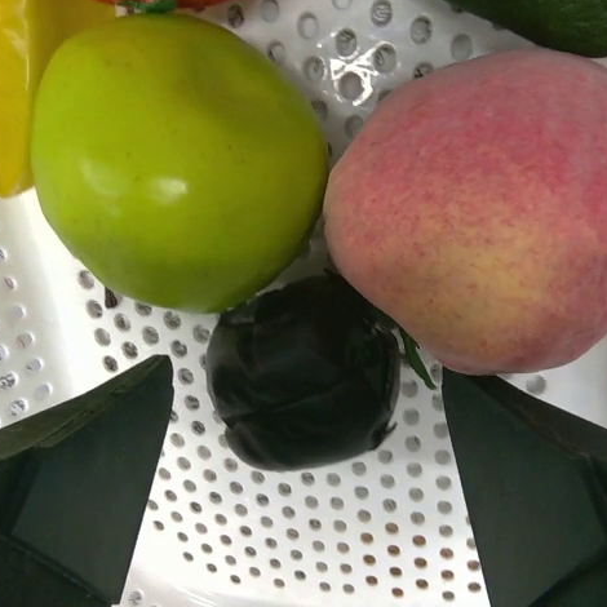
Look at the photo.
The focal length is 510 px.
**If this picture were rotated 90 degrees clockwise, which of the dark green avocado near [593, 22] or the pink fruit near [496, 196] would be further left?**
the pink fruit

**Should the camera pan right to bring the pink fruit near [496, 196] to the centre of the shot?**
yes

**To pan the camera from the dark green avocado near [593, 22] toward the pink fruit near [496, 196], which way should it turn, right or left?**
left

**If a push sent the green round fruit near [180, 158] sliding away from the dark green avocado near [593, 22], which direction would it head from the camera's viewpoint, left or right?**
left

